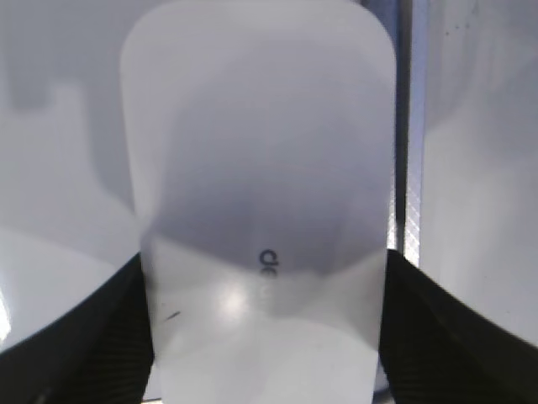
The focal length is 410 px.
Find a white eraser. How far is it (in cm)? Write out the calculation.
Pixel: (261, 168)
Opposite edges: (134, 201), (390, 201)
Size in pixels = 390 - 134 = 256 px
Actual size ≈ 6.0 cm
Depth = focal length · actual size / size in pixels = 410 · 6.0 / 256 = 9.6 cm
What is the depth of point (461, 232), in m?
0.154
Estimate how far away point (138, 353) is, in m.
0.097
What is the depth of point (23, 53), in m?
0.114
